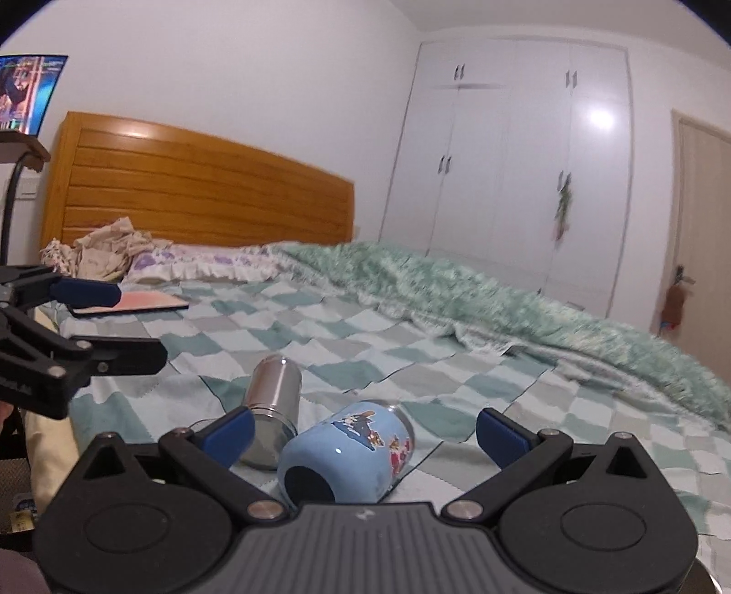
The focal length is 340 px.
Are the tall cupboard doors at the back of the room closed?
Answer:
Yes, they are closed.
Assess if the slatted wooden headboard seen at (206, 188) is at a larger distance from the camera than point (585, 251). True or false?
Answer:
False
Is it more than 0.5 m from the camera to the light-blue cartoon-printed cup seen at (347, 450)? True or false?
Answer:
False
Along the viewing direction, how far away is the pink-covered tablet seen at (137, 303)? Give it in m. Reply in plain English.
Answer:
The depth of the pink-covered tablet seen at (137, 303) is 0.660 m.
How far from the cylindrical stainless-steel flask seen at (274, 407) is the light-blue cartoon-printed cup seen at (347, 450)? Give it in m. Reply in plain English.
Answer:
The real-world distance between the light-blue cartoon-printed cup seen at (347, 450) and the cylindrical stainless-steel flask seen at (274, 407) is approximately 0.104 m.
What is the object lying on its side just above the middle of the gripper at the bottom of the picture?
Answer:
A light-blue cup with cartoon prints
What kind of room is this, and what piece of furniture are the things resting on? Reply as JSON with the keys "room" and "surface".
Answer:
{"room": "bedroom", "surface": "bed"}
